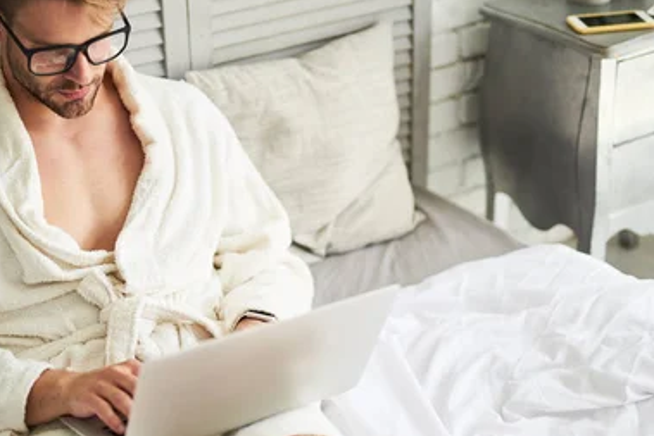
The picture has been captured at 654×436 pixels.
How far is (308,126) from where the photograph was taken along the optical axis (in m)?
2.24

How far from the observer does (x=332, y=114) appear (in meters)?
2.27

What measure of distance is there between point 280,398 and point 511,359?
0.44 meters

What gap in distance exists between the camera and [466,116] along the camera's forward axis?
8.84 ft

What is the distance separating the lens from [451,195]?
2.77m

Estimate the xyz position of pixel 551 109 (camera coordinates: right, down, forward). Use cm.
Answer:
(43, -21, 242)

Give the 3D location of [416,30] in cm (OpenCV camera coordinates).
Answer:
(18, -37, 249)

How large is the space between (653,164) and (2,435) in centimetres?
138

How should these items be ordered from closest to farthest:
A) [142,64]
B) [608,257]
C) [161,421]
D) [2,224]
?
1. [161,421]
2. [2,224]
3. [142,64]
4. [608,257]

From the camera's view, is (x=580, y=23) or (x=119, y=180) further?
(x=580, y=23)

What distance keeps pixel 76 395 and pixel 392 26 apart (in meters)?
1.16

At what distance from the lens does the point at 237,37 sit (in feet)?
7.45

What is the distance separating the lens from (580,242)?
8.04 feet

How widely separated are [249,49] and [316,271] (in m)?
0.42

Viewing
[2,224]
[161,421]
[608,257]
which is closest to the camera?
[161,421]

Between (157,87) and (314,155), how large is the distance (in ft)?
1.44

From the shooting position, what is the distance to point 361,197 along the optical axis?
2.34m

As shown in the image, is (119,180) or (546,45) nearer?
(119,180)

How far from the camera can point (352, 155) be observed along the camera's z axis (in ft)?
7.53

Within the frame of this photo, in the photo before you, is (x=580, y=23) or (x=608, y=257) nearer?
(x=580, y=23)

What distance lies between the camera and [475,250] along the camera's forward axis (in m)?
2.29

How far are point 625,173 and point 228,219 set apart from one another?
0.89m

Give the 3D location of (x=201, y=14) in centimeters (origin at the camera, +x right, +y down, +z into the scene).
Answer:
(-22, -36, 221)
